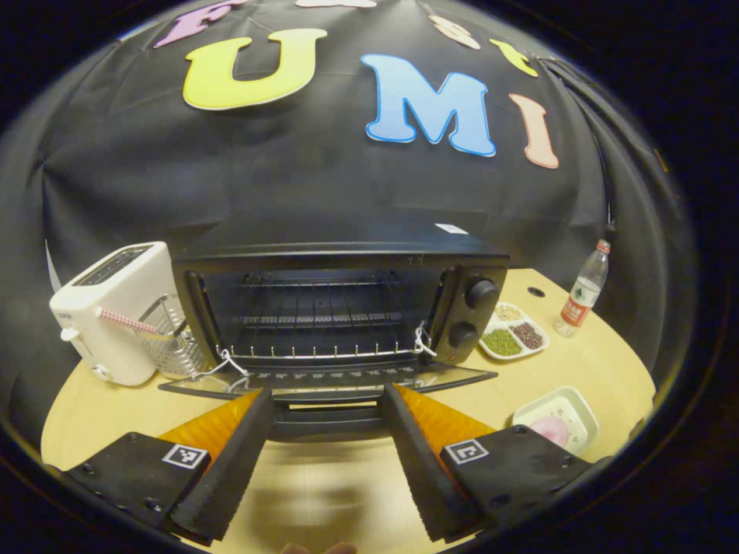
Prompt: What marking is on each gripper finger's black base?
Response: Each base has a square black-and-white coded marker on it.

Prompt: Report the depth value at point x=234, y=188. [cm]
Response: around 41.9 cm

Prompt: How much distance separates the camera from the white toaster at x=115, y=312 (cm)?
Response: around 17.7 cm

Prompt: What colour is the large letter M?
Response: The large letter M is blue.

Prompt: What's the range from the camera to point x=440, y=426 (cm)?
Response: around 9.2 cm

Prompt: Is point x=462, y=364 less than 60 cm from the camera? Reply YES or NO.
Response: YES

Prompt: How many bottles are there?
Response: One bottle.

